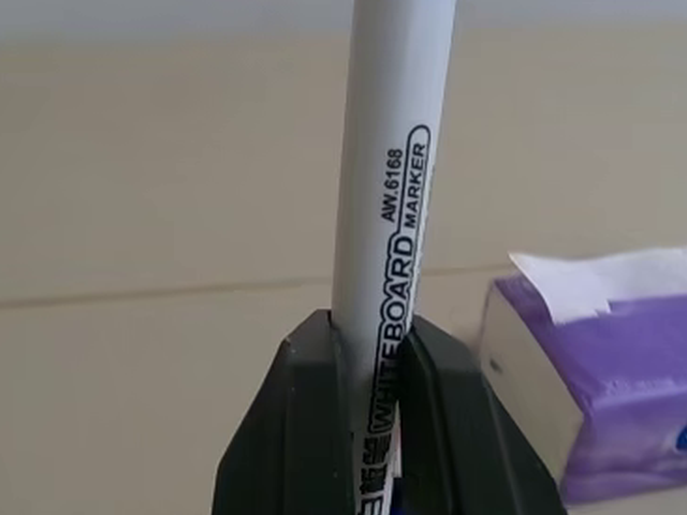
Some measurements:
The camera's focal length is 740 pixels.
> What's the distance to pixel column 152, row 161 from the camera position? Round it. Say it as you would aloud.
twenty-three inches
> When you look at this picture and think about how far things are from the camera, which would you say is nearer, pixel column 386, row 386 or pixel column 212, row 450?
pixel column 386, row 386
> Find the distance between pixel column 657, row 506 and the camera. Round it. Say it as you would aloud.
thirteen inches
> what depth is pixel column 495, row 6 at
Round it. Say it as you would aloud.
forty inches
> Estimate the camera's range to pixel column 324, row 38. Round it. Say it as you would aloud.
thirty-four inches
